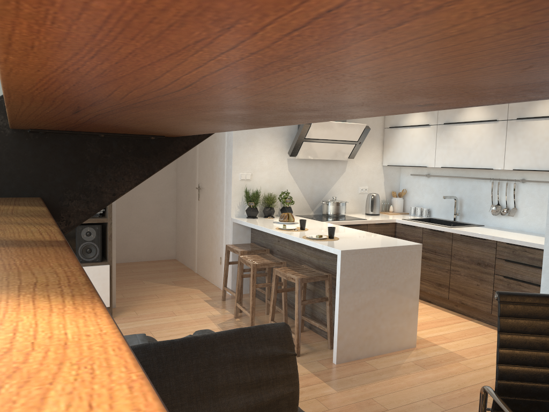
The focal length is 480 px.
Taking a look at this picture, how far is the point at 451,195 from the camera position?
18.1ft

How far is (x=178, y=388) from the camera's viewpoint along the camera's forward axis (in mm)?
1232

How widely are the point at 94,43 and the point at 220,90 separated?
124mm

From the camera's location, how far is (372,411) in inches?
112

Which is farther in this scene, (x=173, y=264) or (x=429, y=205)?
(x=173, y=264)

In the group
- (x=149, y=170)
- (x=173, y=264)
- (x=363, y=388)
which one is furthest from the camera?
(x=173, y=264)

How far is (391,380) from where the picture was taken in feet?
10.7

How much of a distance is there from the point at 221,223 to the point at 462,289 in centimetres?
263

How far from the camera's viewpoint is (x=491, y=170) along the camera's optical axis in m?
5.05

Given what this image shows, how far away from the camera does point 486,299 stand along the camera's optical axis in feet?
14.6

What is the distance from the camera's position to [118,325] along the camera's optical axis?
415 cm

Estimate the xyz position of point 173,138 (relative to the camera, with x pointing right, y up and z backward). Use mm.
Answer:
(-212, 142, -998)

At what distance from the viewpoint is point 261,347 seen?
1.37 m

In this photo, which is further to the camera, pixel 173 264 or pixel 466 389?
pixel 173 264

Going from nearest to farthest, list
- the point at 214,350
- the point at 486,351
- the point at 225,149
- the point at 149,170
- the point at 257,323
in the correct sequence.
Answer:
the point at 149,170 → the point at 214,350 → the point at 486,351 → the point at 257,323 → the point at 225,149

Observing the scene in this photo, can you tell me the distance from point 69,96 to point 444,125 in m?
5.29

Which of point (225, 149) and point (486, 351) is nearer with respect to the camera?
point (486, 351)

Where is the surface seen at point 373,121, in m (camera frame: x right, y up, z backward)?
(1.23, 1.05, -5.93)

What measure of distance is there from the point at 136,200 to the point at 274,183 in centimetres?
230

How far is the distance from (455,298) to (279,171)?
2.28 m

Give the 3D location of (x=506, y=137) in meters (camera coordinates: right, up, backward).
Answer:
(2.21, 0.66, -4.53)

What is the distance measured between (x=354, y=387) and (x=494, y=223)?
280 centimetres

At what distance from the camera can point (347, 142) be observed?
5486 millimetres
